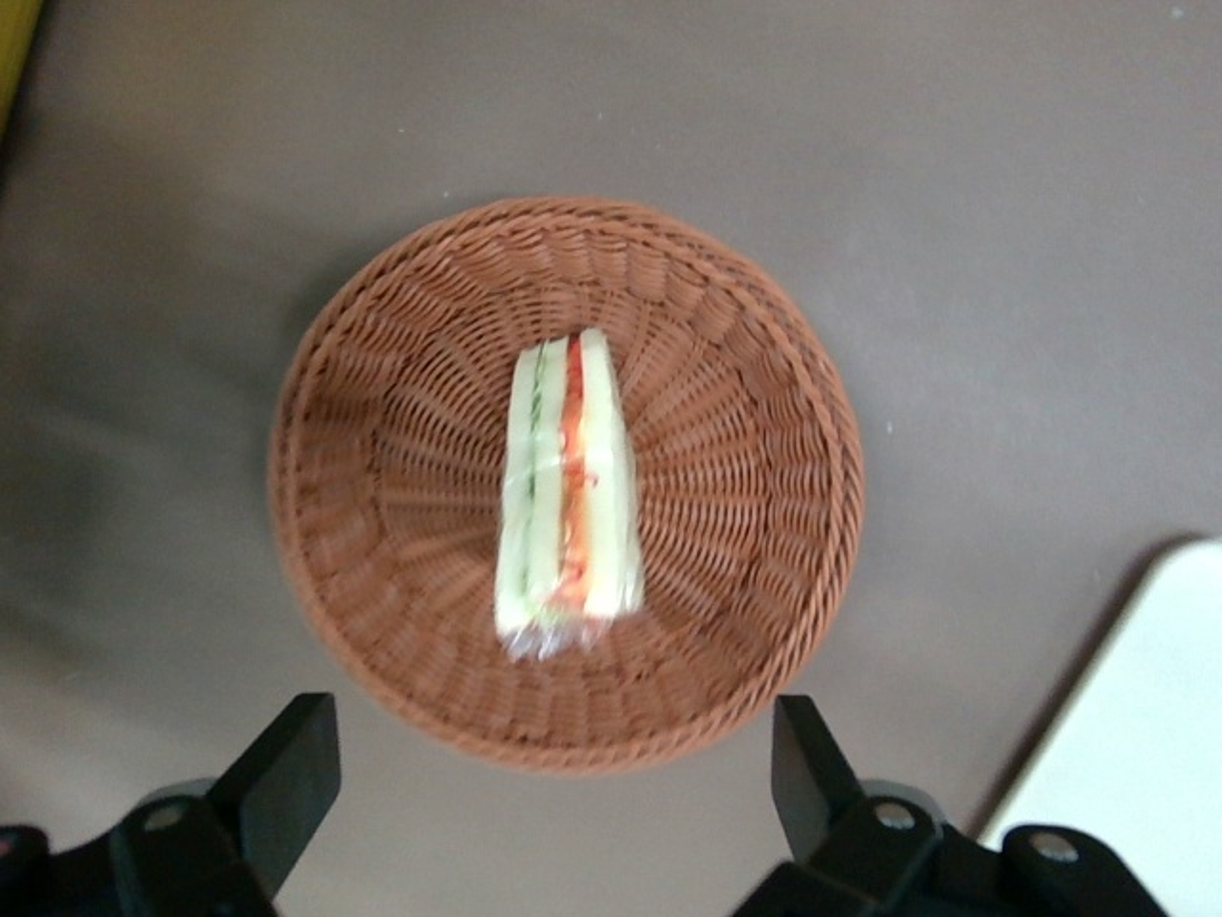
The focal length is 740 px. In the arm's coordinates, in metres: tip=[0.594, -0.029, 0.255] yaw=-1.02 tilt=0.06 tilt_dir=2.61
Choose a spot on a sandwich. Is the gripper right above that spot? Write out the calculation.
Sandwich: at (564, 503)
Going straight down, the gripper lands at: (604, 525)
Error right in the picture ≈ -0.018 m
Error up in the picture ≈ 0.007 m
Picture right, in the arm's axes = (cos(yaw), sin(yaw)) = (cos(-1.02), sin(-1.02)) = (0.523, -0.852)
Picture up, in the arm's axes = (-sin(yaw), cos(yaw)) = (0.852, 0.523)
Move = error right × picture right + error up × picture up = -0.018 × (0.523, -0.852) + 0.007 × (0.852, 0.523) = (-0.003, 0.019) m
Target = tip + move = (0.594, -0.029) + (-0.003, 0.019) = (0.591, -0.010) m
Distance to move = √((-0.003)² + 0.019²) = 0.019 m
Lined up (within 0.02 m)? 0.019 < 0.02, so yes
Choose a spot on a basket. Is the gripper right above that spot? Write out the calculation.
Basket: at (764, 629)
Going straight down, the gripper lands at: (604, 525)
Error right in the picture ≈ 0.078 m
Error up in the picture ≈ -0.075 m
Picture right, in the arm's axes = (cos(yaw), sin(yaw)) = (cos(-1.02), sin(-1.02)) = (0.523, -0.852)
Picture up, in the arm's axes = (-sin(yaw), cos(yaw)) = (0.852, 0.523)
Move = error right × picture right + error up × picture up = 0.078 × (0.523, -0.852) + (-0.075) × (0.852, 0.523) = (-0.023, -0.106) m
Target = tip + move = (0.594, -0.029) + (-0.023, -0.106) = (0.571, -0.135) m
Distance to move = √((-0.023)² + (-0.106)²) = 0.108 m
Lined up (within 0.02 m)? 0.108 ≥ 0.02, so no
